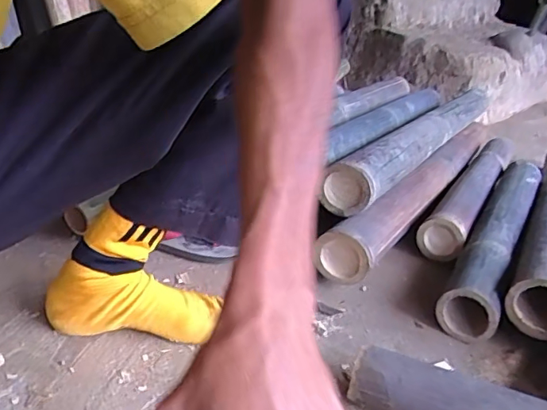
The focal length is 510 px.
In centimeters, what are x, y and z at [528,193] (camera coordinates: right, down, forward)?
(48.9, -2.3, 98.6)

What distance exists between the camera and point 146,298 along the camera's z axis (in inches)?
22.21

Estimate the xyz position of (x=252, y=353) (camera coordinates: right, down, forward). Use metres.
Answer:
(-0.010, 0.070, 0.242)

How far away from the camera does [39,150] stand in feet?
1.370

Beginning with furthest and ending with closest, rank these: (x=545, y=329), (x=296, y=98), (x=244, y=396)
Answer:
(x=545, y=329) > (x=296, y=98) > (x=244, y=396)

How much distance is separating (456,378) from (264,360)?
34.4 centimetres

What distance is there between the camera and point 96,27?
425 millimetres

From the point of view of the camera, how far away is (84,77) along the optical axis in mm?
424

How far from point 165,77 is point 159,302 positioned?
0.870 feet

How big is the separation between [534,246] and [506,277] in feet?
0.233

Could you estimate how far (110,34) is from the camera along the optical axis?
1.395 ft

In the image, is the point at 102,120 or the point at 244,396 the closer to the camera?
the point at 244,396

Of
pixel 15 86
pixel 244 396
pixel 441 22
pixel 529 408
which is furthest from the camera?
pixel 441 22

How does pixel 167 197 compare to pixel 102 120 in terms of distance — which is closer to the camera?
pixel 102 120

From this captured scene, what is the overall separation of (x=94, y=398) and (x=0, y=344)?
0.131m

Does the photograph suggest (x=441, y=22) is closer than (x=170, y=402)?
No

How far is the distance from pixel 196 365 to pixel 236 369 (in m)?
0.022

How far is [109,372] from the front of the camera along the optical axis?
0.532m

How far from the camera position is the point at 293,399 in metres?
0.239

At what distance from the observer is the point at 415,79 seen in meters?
1.639

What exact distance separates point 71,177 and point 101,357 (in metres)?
0.224

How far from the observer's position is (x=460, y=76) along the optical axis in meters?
1.641

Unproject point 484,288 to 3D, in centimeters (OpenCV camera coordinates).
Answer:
(25.6, 10.1, 62.2)
